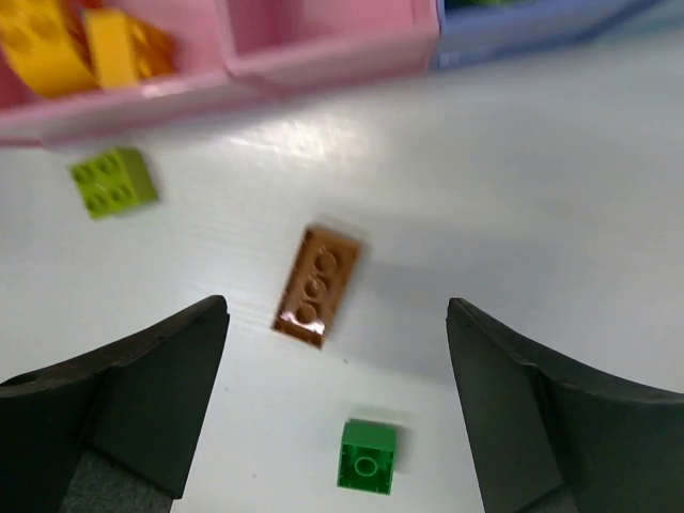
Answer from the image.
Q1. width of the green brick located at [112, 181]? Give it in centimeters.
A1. About 3.6 centimeters

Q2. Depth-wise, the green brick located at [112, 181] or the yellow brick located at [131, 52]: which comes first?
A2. The yellow brick

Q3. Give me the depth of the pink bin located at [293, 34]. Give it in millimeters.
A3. About 209 millimeters

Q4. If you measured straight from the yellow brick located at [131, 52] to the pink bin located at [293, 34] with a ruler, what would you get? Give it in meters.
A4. About 0.076 meters

